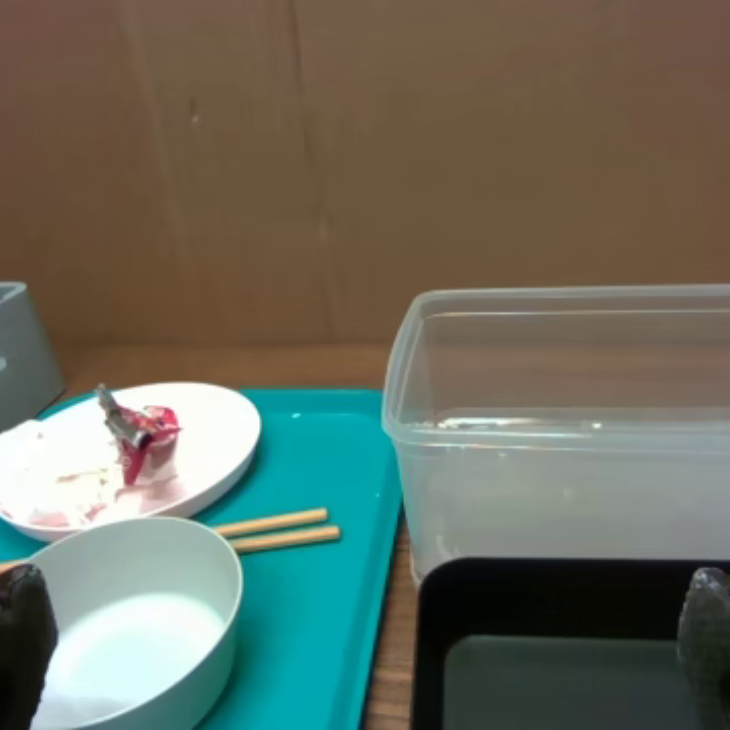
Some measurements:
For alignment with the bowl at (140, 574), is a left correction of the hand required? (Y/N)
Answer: Y.
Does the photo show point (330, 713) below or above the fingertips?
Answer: Below.
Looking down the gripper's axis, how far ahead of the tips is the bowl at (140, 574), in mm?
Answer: 192 millimetres.
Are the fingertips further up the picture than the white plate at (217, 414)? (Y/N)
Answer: N.
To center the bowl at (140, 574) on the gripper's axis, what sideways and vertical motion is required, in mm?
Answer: Left: 117 millimetres, down: 171 millimetres.
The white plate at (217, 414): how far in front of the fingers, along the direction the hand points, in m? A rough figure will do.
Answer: 0.36 metres.
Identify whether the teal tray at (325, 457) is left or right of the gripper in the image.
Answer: Left.
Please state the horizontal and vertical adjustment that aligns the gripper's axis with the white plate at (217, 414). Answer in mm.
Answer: Left: 112 millimetres, down: 171 millimetres.
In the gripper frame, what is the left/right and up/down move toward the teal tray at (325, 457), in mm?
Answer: Left: 29 millimetres, down: 181 millimetres.
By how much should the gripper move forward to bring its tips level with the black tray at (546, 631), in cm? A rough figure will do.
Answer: 16 centimetres.
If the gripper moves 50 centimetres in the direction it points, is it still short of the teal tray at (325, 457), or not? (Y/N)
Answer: N.
